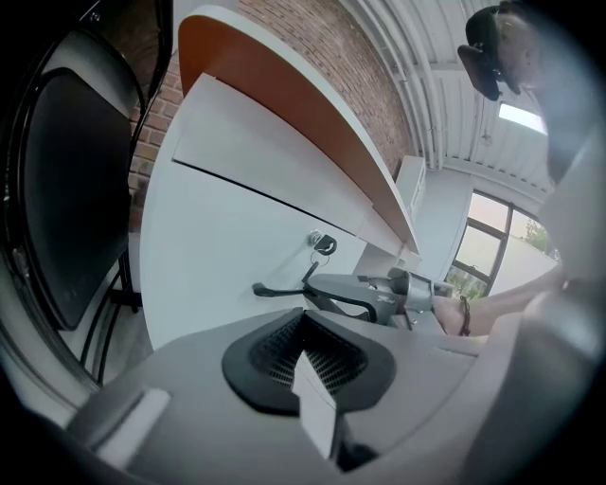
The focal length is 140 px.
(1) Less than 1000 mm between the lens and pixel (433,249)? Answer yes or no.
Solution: no
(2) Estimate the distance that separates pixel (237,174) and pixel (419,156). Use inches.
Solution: 134.9 in
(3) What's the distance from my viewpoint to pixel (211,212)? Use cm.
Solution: 11.4 cm
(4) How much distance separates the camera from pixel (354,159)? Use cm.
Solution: 15.0 cm
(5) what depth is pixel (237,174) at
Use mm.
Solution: 118 mm
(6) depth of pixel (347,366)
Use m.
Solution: 0.060 m
